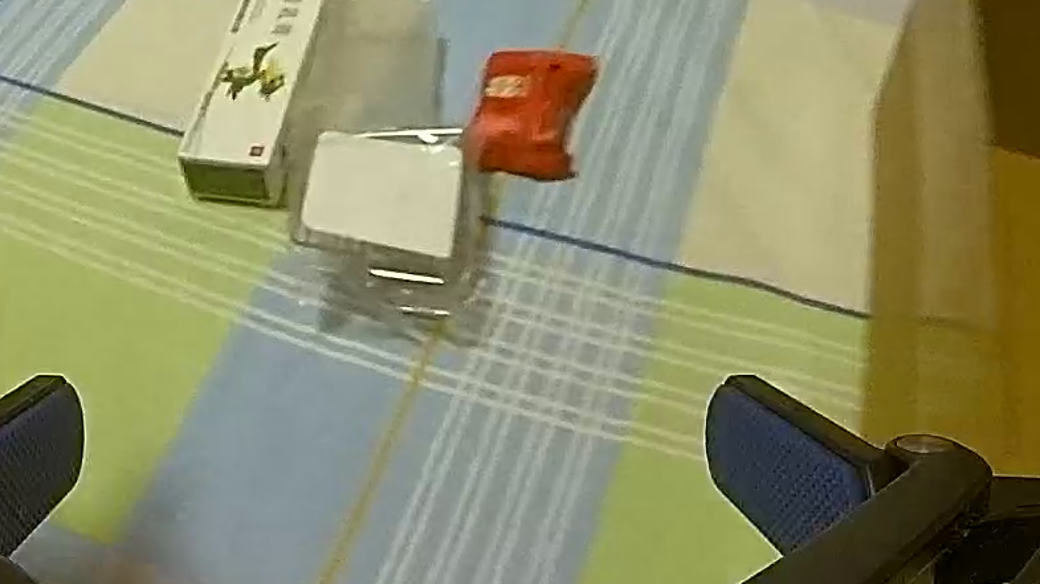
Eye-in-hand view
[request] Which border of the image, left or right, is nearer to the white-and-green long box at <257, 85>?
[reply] left
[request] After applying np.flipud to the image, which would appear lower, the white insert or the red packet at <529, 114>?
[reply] the red packet
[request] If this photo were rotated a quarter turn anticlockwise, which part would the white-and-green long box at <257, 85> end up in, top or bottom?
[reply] bottom
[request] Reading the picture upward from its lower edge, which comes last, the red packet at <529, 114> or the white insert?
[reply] the red packet
